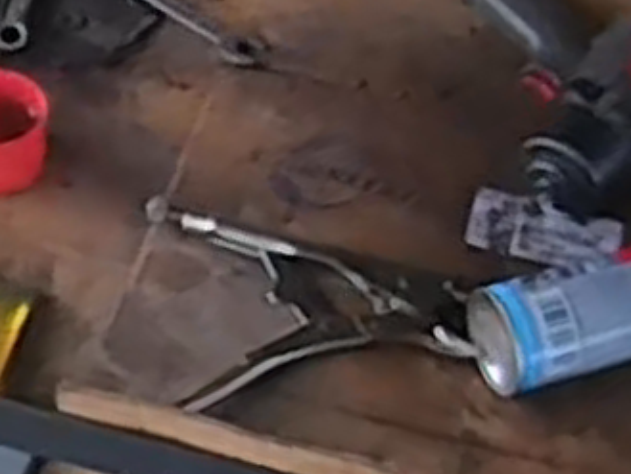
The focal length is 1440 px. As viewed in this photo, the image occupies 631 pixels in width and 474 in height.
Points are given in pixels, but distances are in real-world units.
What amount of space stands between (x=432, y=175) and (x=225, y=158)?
5.51 inches

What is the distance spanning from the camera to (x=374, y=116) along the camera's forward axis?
0.98m

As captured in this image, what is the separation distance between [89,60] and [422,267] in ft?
0.91

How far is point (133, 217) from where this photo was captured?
3.038 feet

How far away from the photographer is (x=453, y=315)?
2.926 ft

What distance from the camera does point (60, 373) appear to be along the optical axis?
84.6cm

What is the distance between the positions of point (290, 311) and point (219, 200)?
111mm

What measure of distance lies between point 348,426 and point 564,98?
0.27 meters

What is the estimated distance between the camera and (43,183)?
924 mm

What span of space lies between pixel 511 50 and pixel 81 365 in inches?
15.08

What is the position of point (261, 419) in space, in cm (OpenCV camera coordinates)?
(-3.1, 10.7, 85.2)

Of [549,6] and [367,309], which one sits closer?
[367,309]

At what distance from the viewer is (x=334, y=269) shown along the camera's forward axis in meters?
0.89

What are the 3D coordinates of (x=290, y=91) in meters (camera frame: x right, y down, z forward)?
(-0.017, -0.100, 0.982)

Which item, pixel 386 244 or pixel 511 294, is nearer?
pixel 511 294

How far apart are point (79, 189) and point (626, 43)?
38.4 centimetres

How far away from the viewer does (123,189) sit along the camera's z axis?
940mm

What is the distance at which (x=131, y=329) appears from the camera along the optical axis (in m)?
0.87

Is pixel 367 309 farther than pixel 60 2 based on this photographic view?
No

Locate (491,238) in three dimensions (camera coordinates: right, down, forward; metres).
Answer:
(0.117, 0.001, 0.942)

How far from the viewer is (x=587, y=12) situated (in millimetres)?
1012
